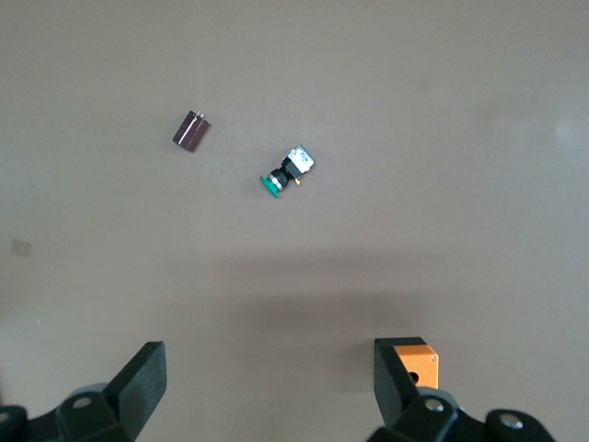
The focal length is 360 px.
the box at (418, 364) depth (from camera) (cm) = 50.3
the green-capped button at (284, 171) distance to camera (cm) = 51.4
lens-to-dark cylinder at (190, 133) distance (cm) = 50.7
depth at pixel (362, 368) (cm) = 56.5
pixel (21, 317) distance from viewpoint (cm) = 54.9
